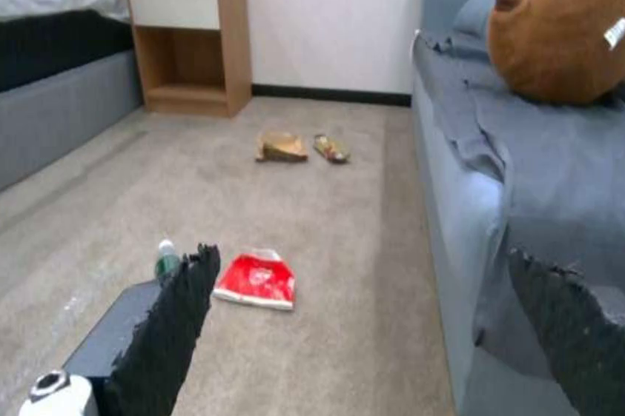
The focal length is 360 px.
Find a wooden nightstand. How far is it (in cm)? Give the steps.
Position in the image: (170, 19)
Edge pixels: (136, 54), (250, 54)
Size in pixels = 250 - 136 = 114 px
Real size ≈ 49.6 cm
Depth = focal length · real size / size in pixels = 360 · 49.6 / 114 = 156.6 cm
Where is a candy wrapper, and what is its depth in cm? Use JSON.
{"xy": [259, 280], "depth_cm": 76.6}
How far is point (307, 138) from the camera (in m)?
1.484
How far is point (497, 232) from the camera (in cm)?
39.7
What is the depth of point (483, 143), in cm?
49.2
